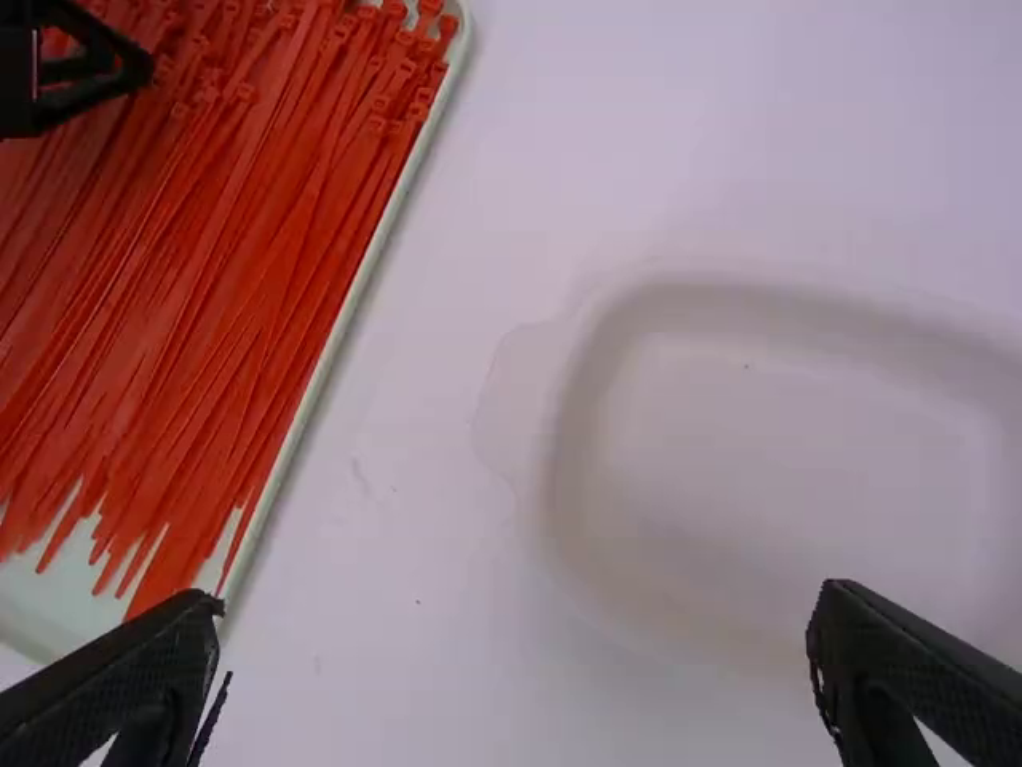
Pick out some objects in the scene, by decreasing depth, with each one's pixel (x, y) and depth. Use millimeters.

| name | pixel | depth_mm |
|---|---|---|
| red zip tie | [447, 24] | 319 |
| white tray | [45, 617] | 287 |
| white tray | [693, 454] | 257 |

